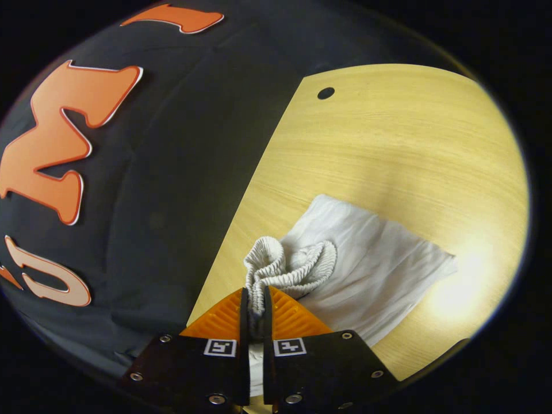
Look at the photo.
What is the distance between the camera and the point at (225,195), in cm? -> 51.7 cm.
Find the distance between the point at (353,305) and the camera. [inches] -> 5.3 in.
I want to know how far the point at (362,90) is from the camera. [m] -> 0.257 m.
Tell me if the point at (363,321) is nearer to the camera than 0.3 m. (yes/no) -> Yes.
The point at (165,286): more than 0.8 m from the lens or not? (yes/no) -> No.
